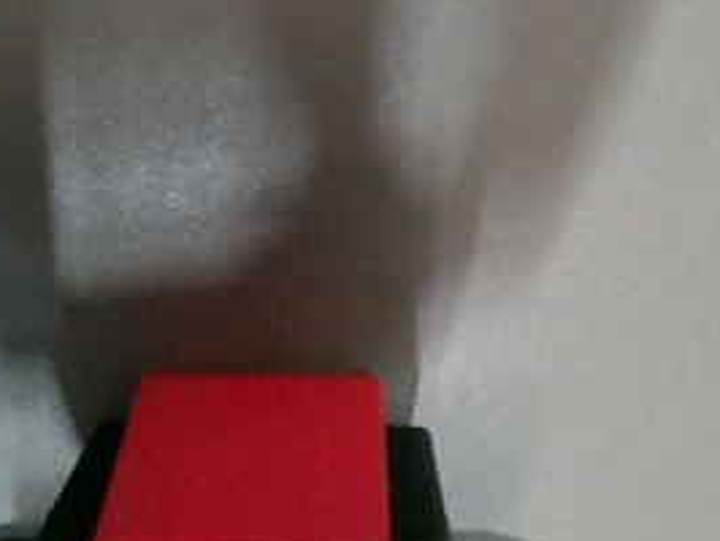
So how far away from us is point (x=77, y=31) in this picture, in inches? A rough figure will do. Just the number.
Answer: 5
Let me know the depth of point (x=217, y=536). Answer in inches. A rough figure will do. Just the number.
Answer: 5
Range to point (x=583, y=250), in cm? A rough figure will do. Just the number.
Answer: 16
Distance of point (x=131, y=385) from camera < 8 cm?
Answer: No
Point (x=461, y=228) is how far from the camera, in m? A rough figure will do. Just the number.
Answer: 0.15
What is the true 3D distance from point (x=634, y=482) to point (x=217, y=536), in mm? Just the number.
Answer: 89
